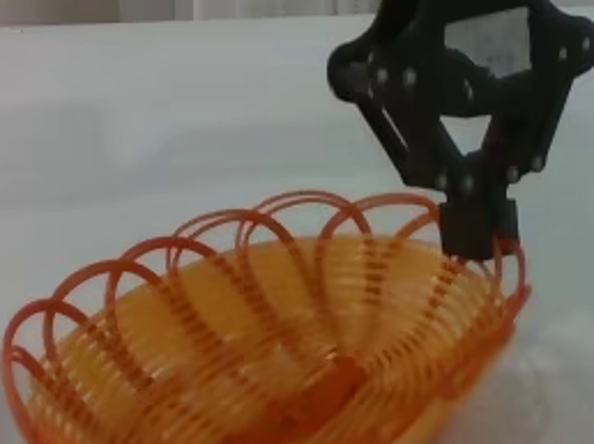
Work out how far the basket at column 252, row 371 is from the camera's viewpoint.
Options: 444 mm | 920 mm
444 mm
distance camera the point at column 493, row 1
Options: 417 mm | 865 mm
417 mm
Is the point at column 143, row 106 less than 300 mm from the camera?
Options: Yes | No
No
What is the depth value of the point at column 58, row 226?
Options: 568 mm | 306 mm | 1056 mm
568 mm
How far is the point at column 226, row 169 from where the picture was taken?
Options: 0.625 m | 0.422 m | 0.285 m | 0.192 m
0.625 m
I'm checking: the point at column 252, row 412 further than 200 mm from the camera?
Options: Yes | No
Yes
